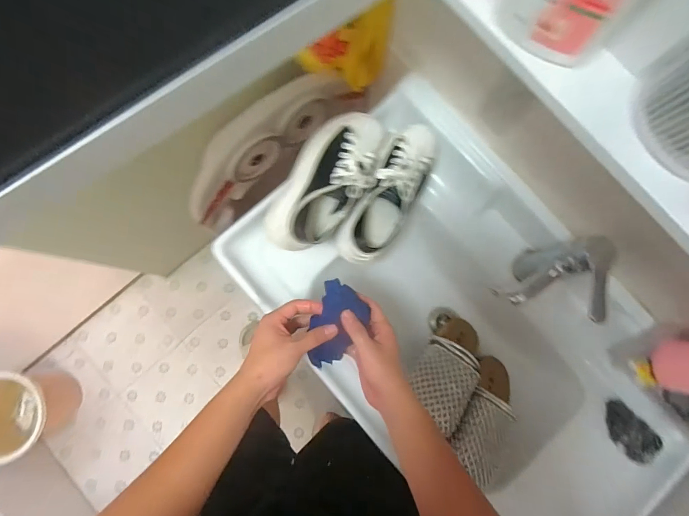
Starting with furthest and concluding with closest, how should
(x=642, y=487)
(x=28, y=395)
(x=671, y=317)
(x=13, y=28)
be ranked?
(x=28, y=395) > (x=642, y=487) > (x=671, y=317) > (x=13, y=28)

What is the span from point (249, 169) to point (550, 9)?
1.854 ft

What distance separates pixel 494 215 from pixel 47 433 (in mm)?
1686

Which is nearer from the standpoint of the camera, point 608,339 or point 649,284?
point 649,284

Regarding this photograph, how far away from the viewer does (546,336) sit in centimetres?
67.9

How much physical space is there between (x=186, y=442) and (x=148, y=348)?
1153mm

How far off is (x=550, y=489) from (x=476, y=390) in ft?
0.656

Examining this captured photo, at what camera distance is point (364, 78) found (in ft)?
2.347

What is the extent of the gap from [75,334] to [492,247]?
1.477 metres

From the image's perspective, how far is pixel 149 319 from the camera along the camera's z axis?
1395mm

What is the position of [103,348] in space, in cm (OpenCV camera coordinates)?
(-90.6, 34.3, 138.1)

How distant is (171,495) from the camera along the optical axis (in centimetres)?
36.6

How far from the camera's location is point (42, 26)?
0.345m

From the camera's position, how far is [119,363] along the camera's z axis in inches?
53.96

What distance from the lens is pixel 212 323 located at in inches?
55.94

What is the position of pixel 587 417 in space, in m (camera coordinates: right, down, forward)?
(0.433, 0.283, 0.652)

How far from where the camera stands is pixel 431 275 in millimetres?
793

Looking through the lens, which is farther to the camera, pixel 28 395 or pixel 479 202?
pixel 28 395

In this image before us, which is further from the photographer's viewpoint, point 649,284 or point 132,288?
point 132,288

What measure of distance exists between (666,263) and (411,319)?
1.475ft

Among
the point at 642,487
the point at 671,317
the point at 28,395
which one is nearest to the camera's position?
the point at 671,317

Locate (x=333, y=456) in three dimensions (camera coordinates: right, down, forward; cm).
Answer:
(-2.2, 39.5, 72.9)

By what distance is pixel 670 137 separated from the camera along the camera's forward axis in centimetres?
30.5
